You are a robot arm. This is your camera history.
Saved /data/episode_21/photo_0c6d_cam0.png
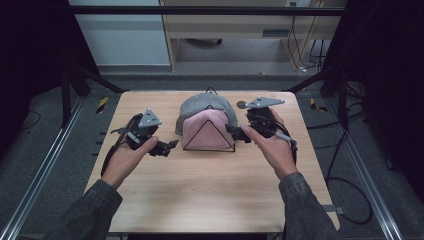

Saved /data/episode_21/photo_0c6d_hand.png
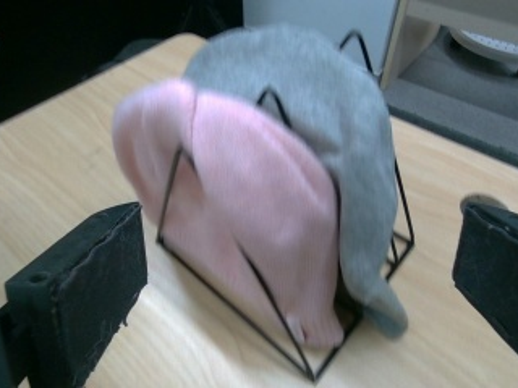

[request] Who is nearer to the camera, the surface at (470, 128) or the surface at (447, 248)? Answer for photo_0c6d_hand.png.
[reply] The surface at (447, 248) is closer.
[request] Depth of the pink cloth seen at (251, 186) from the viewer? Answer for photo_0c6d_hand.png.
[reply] The camera is 16.8 cm from the pink cloth seen at (251, 186).
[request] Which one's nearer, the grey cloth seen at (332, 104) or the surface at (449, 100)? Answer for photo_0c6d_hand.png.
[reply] The grey cloth seen at (332, 104) sits closer.
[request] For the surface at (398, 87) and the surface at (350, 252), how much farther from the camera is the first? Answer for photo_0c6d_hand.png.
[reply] The surface at (398, 87) is farther by 129.5 cm.
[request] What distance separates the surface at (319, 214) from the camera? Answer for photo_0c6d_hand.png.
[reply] Approximately 18.2 cm.
